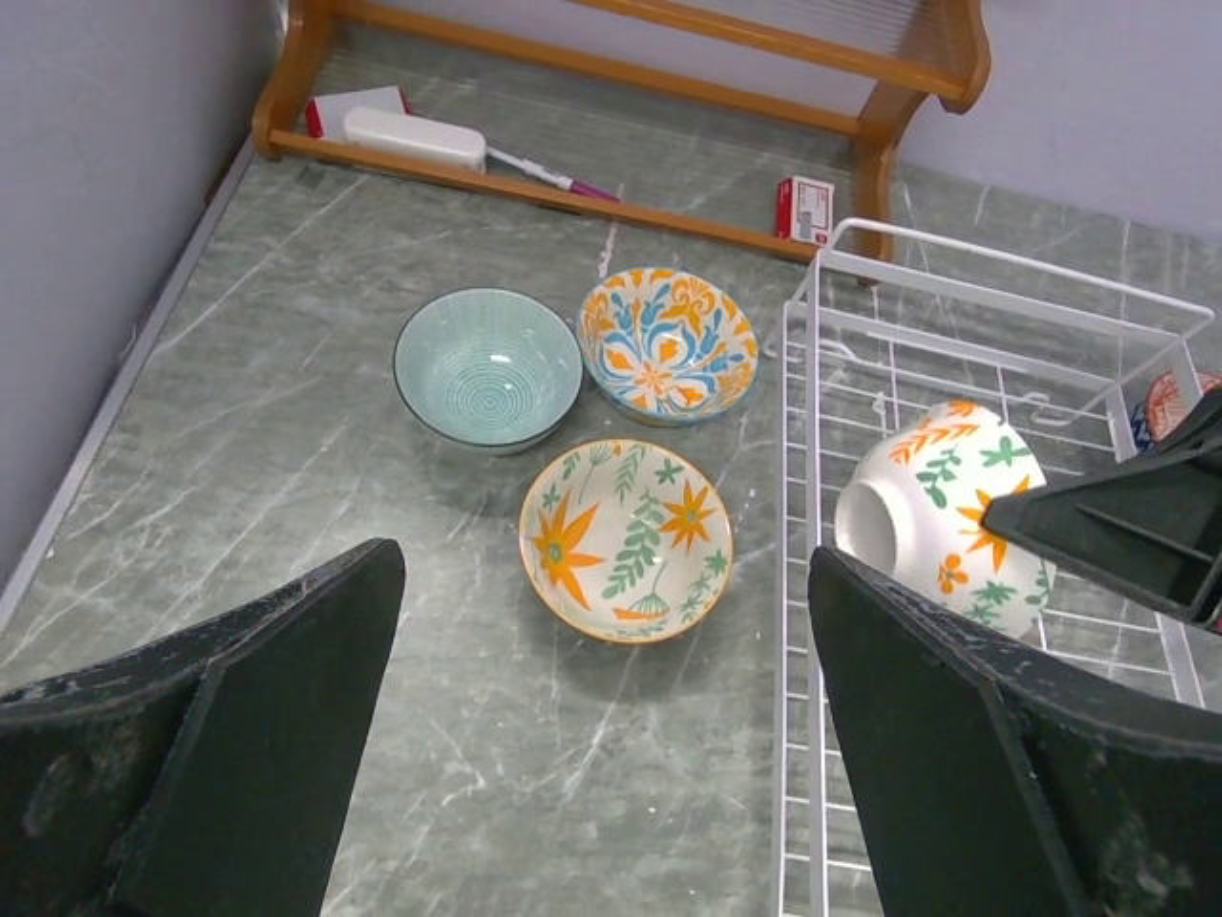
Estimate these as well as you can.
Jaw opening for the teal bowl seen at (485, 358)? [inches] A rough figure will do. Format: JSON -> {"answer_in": 4}
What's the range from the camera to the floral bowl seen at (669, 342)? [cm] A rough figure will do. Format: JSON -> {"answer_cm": 53}
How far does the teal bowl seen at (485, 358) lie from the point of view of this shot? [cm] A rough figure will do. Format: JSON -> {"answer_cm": 48}
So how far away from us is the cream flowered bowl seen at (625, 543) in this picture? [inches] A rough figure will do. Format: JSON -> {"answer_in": 18}
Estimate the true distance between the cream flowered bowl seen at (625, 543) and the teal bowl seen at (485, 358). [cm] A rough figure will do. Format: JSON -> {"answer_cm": 15}
